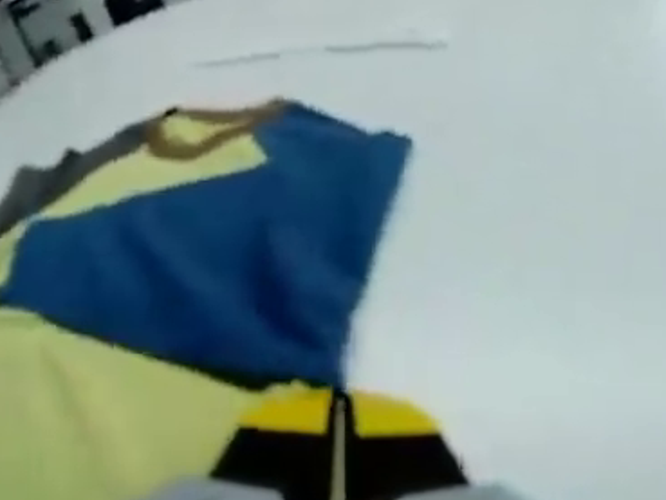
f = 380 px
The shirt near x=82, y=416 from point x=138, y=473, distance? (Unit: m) The vector from the shirt near x=82, y=416 to point x=138, y=473 has a length of 0.049 metres.
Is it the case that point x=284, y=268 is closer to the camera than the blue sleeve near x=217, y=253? yes
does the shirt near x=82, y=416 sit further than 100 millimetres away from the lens yes
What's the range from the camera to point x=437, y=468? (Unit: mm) The estimated depth of point x=437, y=468 from the camera is 72 millimetres.
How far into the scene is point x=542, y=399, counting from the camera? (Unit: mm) Point x=542, y=399 lies at roughly 113 millimetres from the camera.
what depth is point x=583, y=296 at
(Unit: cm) Measured from the camera, point x=583, y=296 is 13.2 centimetres away.
